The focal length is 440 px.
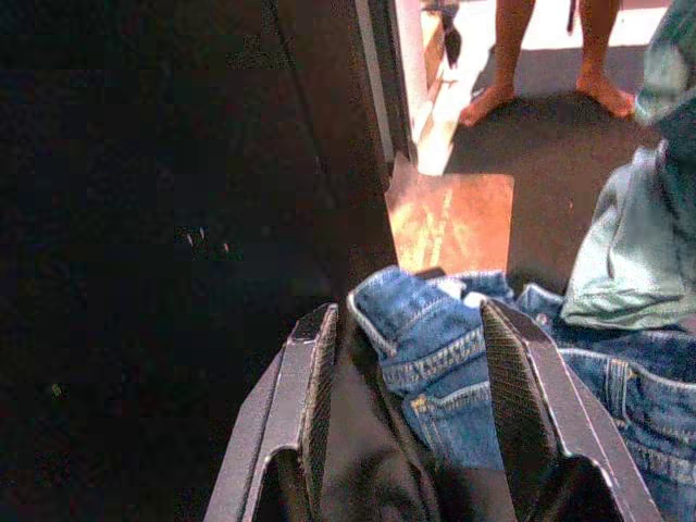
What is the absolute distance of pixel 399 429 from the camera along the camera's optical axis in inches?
11.90

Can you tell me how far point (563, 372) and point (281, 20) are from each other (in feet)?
0.840

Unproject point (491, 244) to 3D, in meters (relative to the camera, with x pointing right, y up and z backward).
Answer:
(0.329, 0.039, -1.032)

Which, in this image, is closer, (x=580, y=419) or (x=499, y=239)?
(x=580, y=419)

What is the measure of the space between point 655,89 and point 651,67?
0.013m

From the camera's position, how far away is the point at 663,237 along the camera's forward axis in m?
0.303

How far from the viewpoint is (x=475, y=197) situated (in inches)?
44.61

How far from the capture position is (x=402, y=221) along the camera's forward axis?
1129 millimetres

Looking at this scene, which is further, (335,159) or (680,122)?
(335,159)

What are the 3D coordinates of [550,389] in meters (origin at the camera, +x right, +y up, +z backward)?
(0.034, -0.022, -0.074)

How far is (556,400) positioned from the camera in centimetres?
7.3

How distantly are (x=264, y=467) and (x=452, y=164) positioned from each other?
1239mm

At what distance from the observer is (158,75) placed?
0.595 ft

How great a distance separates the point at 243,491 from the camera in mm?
62

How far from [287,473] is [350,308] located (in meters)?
0.257

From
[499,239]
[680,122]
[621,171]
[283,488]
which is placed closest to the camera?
[283,488]

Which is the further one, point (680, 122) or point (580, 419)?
point (680, 122)

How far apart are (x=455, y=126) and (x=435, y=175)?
0.229 meters

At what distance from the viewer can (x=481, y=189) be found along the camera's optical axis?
1.146 meters

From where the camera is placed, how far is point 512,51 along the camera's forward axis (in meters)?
1.239

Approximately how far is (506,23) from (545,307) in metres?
1.116

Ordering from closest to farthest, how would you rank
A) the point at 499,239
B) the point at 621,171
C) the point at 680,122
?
the point at 680,122
the point at 621,171
the point at 499,239

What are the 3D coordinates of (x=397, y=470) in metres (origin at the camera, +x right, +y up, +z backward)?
(0.030, -0.136, -0.283)
